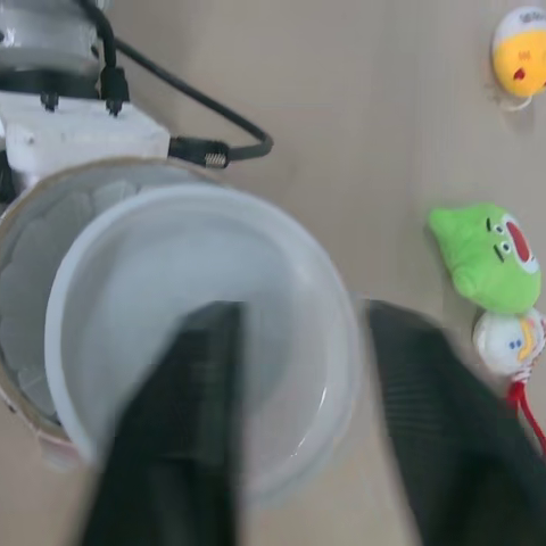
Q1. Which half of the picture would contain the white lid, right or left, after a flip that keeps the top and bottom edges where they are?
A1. right

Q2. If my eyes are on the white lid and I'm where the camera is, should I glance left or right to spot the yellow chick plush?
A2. right

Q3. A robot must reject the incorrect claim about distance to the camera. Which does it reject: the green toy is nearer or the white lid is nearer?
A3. the green toy is nearer

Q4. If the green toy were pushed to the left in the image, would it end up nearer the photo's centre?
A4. yes

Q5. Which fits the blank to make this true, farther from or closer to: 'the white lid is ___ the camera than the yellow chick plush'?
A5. closer to

